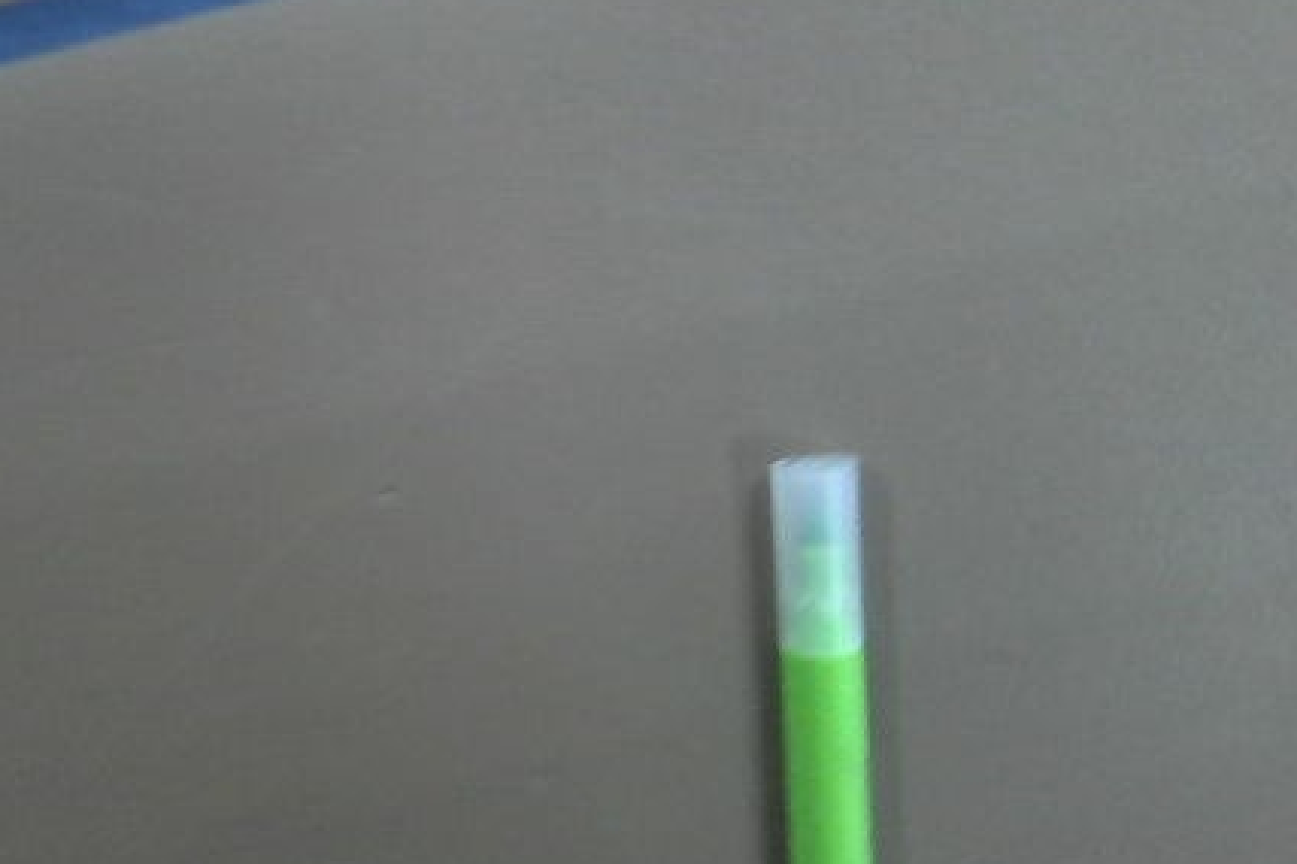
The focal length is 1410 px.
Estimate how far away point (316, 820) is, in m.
0.28
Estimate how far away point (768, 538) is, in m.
0.27
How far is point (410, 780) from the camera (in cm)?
27.9
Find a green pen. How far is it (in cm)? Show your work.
Pixel: (816, 489)
Opposite edges: (786, 788), (868, 785)
Size in the image = √((868 - 786)² + (788 - 785)²) = 82 px
Actual size ≈ 1.6 cm
Depth = focal length × actual size / size in the image = 1410 × 1.6 / 82 = 27.5 cm
